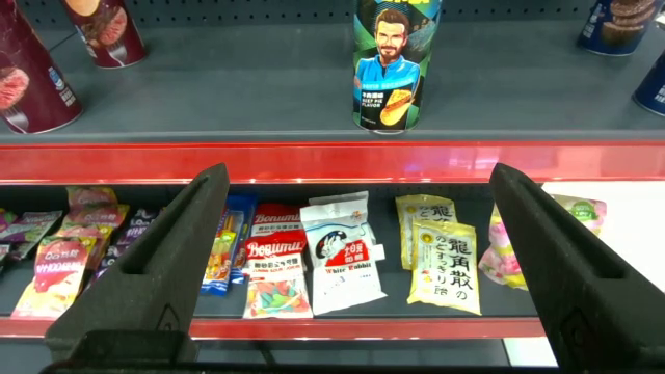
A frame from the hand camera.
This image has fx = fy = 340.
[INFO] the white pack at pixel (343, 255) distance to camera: 680 millimetres
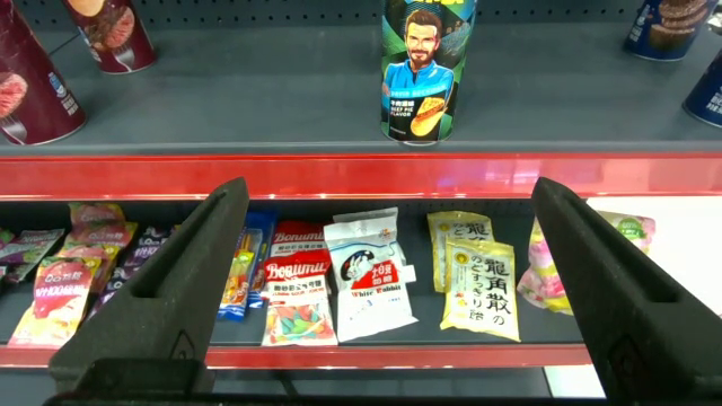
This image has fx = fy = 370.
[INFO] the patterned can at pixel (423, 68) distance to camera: 272 millimetres
